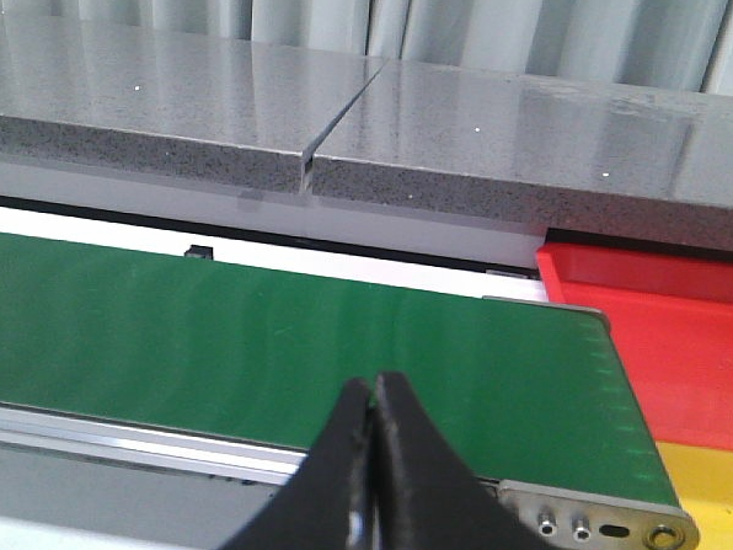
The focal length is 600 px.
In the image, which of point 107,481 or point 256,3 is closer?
point 107,481

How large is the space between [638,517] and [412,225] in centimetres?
34.8

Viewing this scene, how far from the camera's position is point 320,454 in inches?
3.36

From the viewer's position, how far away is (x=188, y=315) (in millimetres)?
337

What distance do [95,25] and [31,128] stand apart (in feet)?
2.101

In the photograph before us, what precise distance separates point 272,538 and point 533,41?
115.9 centimetres

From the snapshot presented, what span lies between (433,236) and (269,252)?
0.153m

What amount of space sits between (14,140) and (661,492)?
581mm

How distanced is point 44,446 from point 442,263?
0.380m

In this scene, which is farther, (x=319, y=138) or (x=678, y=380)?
(x=319, y=138)

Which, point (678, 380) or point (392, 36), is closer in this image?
point (678, 380)

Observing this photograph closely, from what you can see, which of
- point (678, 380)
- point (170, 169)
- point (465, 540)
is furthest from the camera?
point (170, 169)

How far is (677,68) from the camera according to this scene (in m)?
1.062

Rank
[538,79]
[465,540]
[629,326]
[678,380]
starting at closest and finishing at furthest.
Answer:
[465,540] → [678,380] → [629,326] → [538,79]

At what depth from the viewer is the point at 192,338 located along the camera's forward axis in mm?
318

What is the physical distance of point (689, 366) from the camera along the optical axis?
458mm

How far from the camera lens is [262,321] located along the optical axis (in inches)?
13.32

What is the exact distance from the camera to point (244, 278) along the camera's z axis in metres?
0.376

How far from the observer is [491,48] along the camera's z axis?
3.620ft

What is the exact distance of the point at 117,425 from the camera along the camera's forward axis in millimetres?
261

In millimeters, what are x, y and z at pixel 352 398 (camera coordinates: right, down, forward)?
(-2, 21, 103)

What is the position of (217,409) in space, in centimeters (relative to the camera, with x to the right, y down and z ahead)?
(-6.7, 6.0, 27.3)

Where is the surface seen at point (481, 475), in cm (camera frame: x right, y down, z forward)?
(4.7, 8.3, 25.3)
